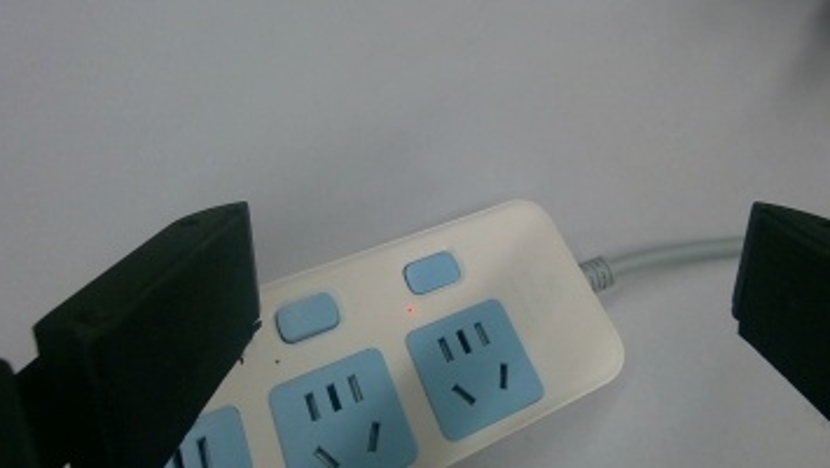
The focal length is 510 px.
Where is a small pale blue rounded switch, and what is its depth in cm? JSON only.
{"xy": [431, 267], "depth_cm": 17.5}
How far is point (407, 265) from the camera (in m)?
0.174
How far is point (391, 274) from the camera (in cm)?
17.2
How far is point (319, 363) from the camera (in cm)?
15.5
